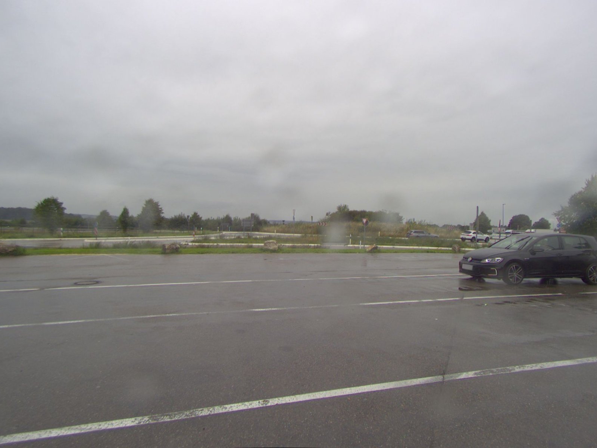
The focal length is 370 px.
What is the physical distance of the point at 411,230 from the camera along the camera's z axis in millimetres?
53810

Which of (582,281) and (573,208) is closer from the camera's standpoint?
(582,281)

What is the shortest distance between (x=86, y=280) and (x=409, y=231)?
4919cm

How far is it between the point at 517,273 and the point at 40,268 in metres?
14.4

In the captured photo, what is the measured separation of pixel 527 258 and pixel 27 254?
17972mm

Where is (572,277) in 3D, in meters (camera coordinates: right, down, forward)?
(8.65, 1.63, 12.03)

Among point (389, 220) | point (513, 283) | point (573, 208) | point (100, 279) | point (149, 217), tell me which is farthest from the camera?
point (389, 220)

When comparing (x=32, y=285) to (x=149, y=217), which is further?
(x=149, y=217)

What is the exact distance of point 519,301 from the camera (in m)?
7.79

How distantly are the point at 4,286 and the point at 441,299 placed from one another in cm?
978

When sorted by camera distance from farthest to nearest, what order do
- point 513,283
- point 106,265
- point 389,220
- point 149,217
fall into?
1. point 389,220
2. point 149,217
3. point 106,265
4. point 513,283

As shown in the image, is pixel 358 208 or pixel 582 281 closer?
pixel 582 281

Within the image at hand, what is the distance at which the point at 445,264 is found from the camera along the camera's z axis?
1508cm

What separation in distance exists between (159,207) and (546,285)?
58.0 metres

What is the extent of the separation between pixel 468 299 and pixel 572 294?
9.26 feet

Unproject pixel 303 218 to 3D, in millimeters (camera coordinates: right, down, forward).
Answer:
(862, -1006, 73008)

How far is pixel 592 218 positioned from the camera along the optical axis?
1016 inches

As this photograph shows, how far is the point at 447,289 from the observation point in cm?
908

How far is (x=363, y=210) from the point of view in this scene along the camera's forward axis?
76570mm

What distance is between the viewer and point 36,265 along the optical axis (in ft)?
38.3

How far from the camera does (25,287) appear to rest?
8252 mm

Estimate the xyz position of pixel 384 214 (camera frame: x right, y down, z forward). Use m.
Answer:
(17.67, -1.92, 77.05)

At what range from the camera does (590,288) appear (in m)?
9.86
